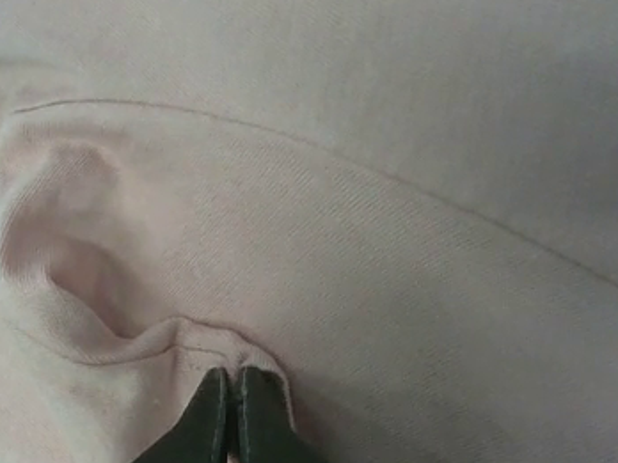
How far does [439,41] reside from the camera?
0.127 meters

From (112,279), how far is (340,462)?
6.6 centimetres

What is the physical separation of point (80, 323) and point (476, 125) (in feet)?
0.301

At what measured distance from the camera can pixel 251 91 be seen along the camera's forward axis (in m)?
0.144

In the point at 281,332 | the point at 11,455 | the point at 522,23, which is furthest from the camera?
the point at 11,455

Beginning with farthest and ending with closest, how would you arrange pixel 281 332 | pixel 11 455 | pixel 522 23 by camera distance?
pixel 11 455 > pixel 281 332 > pixel 522 23

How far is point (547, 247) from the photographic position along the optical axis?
124 millimetres

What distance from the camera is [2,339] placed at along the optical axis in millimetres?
189

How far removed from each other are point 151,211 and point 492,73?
7.7 cm

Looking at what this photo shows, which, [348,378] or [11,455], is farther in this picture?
[11,455]

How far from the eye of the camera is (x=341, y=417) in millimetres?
141

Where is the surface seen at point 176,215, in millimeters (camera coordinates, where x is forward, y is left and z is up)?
(153, 29, 3)

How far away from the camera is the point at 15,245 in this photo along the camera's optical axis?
0.152 meters

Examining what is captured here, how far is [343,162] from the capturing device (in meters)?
0.137

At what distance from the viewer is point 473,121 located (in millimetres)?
126

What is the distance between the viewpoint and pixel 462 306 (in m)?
0.130

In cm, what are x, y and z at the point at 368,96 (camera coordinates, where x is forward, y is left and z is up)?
(13.3, -1.1, 2.5)

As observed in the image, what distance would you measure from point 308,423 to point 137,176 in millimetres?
66

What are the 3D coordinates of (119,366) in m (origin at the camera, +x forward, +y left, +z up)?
(0.150, 0.042, -0.030)

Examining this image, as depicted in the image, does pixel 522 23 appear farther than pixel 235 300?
No

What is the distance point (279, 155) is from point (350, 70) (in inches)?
0.84

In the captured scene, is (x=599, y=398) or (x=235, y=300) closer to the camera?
(x=599, y=398)
